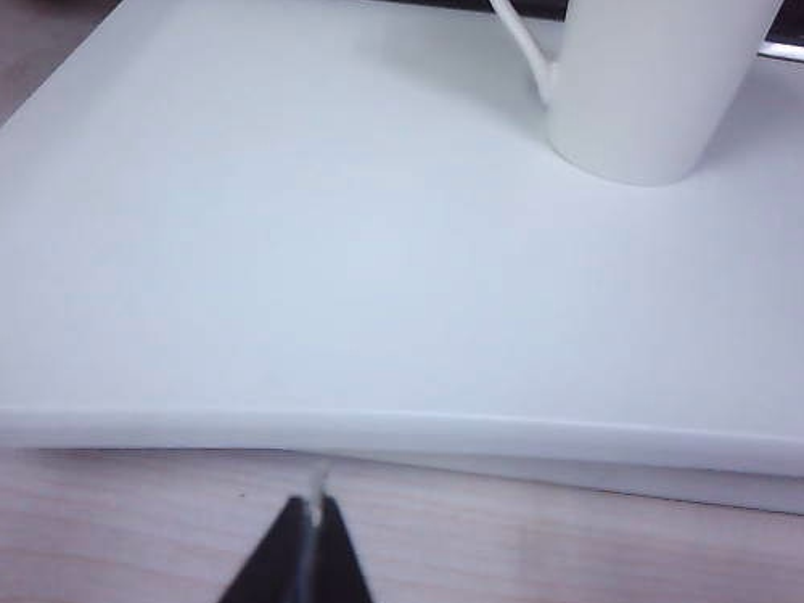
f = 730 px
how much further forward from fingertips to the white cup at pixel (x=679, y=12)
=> 20.9 cm.
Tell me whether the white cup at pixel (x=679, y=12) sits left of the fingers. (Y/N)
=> N
